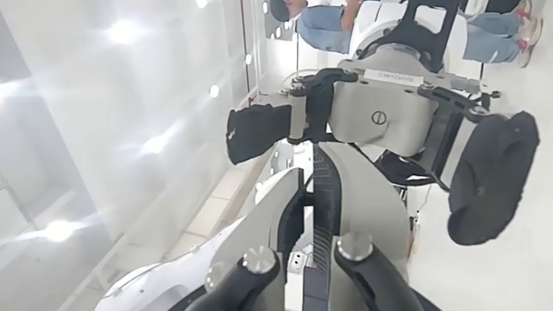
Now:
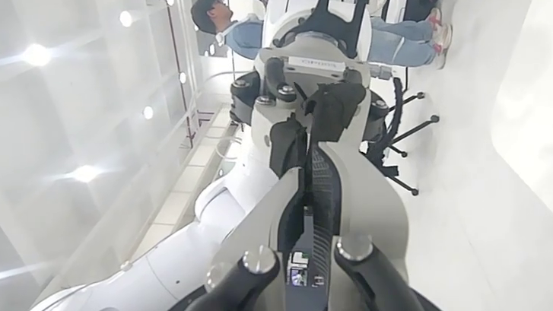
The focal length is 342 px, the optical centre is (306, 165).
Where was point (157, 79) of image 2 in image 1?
[224, 60]
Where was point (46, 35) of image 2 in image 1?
[132, 13]
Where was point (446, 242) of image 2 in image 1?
[505, 255]
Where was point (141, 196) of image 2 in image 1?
[201, 170]
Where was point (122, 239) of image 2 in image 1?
[182, 208]
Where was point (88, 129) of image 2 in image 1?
[161, 104]
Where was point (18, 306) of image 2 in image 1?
[94, 255]
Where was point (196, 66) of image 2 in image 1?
[262, 48]
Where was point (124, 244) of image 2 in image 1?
[183, 212]
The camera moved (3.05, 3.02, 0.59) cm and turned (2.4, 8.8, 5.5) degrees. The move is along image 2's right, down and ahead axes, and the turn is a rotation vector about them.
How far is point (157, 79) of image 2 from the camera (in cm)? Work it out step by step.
Match in image 1: (224, 60)
Lens distortion: small
Corrected for the turn = (224, 60) rotated by (-2.4, -8.8, -5.5) degrees = (158, 82)
Parallax in y = 82 - 79 = 3 px, too small to triangulate
Depth by eye: about 586.5 cm
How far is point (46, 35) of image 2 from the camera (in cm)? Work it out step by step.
Match in image 1: (132, 13)
Lens distortion: small
Corrected for the turn = (132, 13) rotated by (-2.4, -8.8, -5.5) degrees = (49, 37)
Parallax in x = 49 - 46 = 3 px, too small to triangulate
Depth by eye: about 408.7 cm
